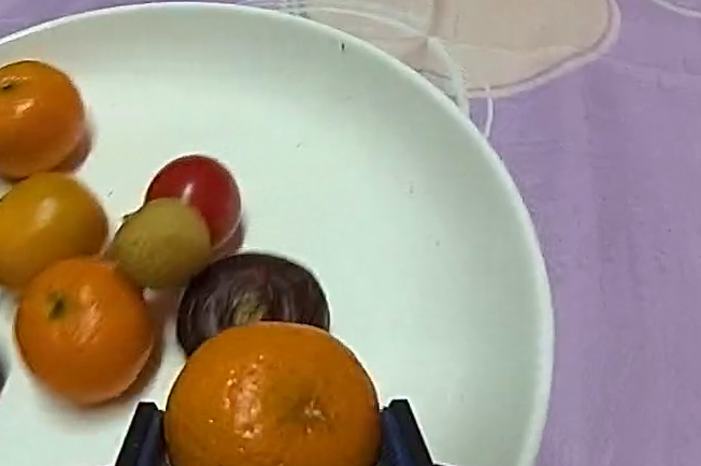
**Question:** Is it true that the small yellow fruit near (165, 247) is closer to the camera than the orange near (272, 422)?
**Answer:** No.

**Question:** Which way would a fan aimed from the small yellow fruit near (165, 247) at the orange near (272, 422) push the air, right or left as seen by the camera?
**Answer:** Right.

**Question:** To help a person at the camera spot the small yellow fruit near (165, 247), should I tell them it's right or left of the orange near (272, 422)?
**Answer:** Left.

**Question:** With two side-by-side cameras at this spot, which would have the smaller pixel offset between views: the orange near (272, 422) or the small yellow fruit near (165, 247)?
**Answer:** The small yellow fruit.

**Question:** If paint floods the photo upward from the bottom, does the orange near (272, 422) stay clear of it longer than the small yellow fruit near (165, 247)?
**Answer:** No.

